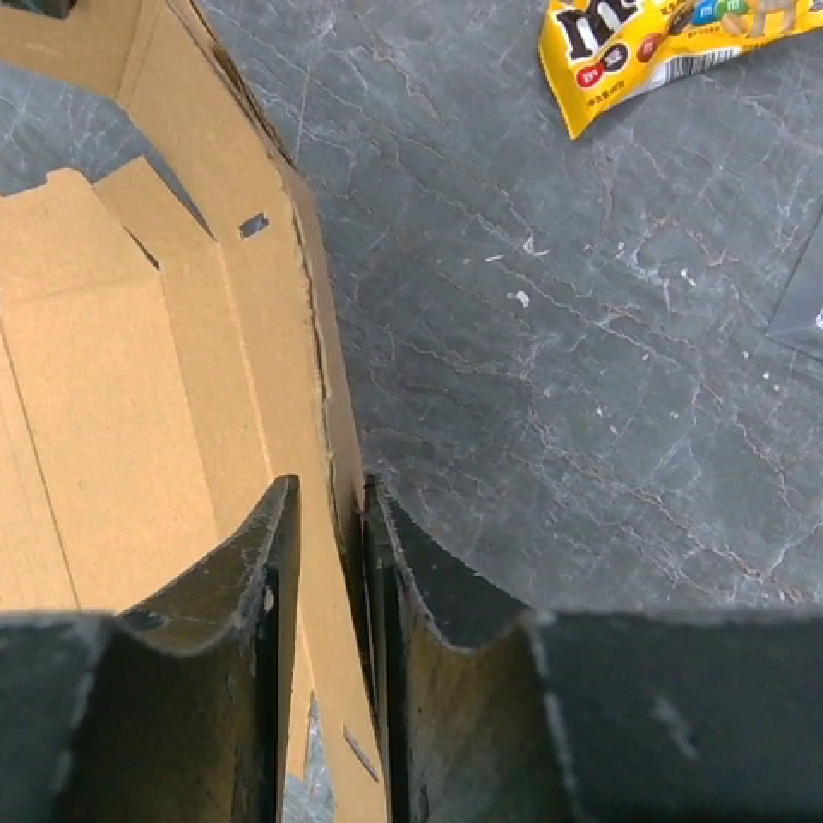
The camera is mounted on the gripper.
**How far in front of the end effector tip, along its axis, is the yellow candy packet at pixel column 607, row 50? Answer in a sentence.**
The yellow candy packet at pixel column 607, row 50 lies ahead of the gripper tips, along the gripper axis, by 0.218 meters.

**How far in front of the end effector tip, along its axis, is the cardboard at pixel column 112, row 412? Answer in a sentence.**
The cardboard at pixel column 112, row 412 lies ahead of the gripper tips, along the gripper axis, by 0.126 meters.

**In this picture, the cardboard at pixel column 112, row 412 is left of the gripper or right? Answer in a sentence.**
With respect to the fingers, the cardboard at pixel column 112, row 412 is located on the left.

